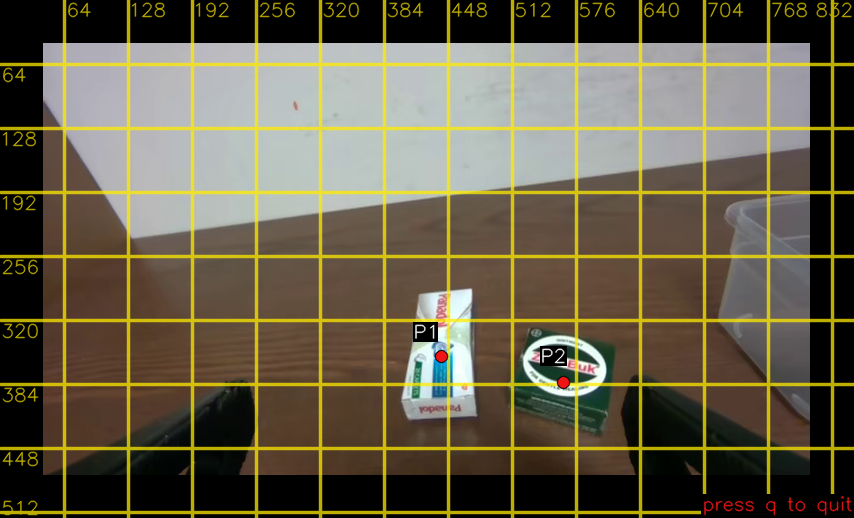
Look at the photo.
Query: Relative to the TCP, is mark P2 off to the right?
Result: Yes.
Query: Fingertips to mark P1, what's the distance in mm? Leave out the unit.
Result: 196
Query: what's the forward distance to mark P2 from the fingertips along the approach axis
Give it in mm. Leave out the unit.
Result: 127
